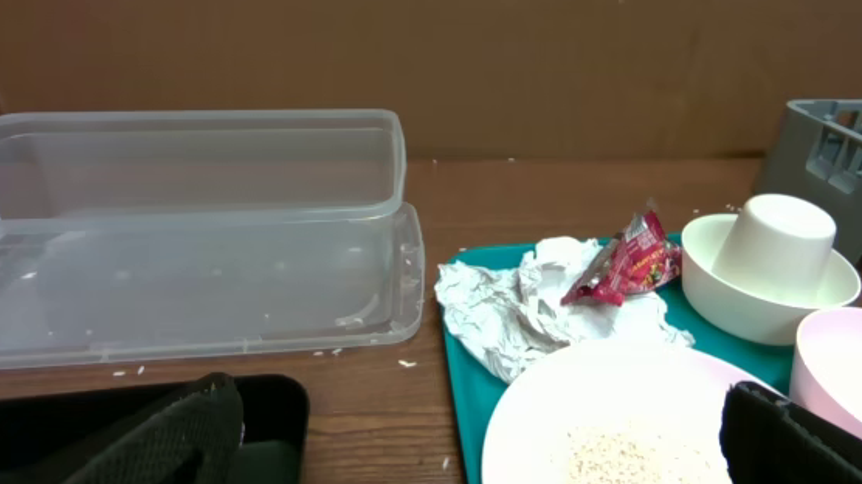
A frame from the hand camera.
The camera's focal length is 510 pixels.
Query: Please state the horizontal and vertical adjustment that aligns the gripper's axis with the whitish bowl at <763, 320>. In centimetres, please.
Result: Go 18.2 centimetres right and 12.8 centimetres down.
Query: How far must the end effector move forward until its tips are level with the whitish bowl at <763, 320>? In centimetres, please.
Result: Roughly 19.6 centimetres ahead of the tips.
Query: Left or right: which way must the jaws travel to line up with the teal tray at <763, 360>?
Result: It's right for the teal tray at <763, 360>.
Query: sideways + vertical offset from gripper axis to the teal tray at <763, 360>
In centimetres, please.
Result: It's 18.9 centimetres right and 16.0 centimetres down in the gripper's frame.
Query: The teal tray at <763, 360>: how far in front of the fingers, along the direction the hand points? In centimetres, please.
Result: Around 19.3 centimetres to go.
